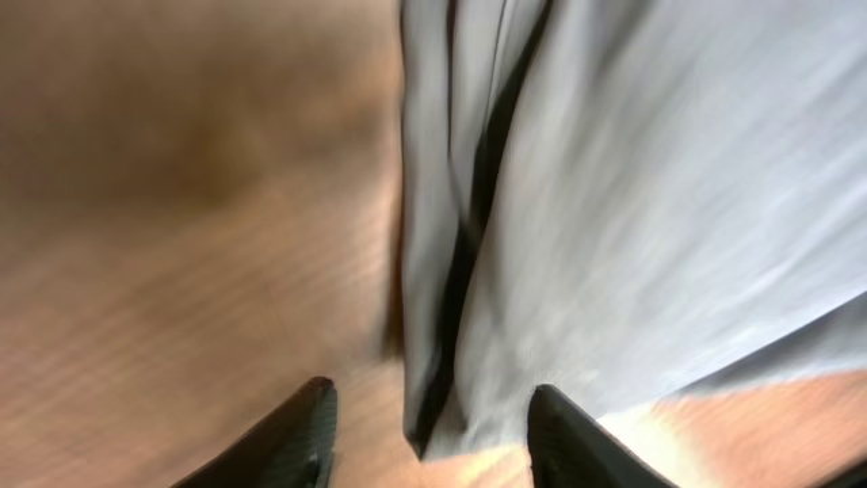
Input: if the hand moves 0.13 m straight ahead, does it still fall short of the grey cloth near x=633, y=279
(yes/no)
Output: no
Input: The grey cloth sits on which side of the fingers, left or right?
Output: right
